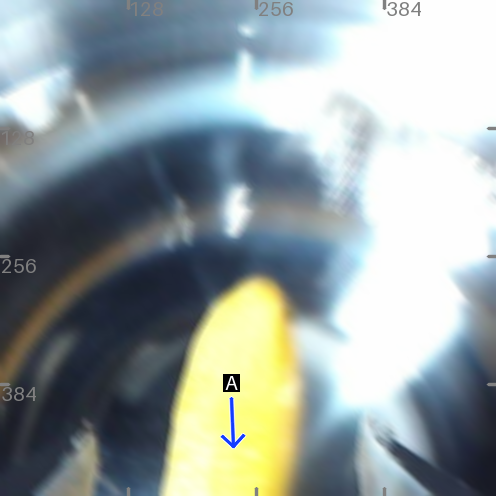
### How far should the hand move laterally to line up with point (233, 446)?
Left: 0.002 m

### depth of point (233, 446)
~0.170 m

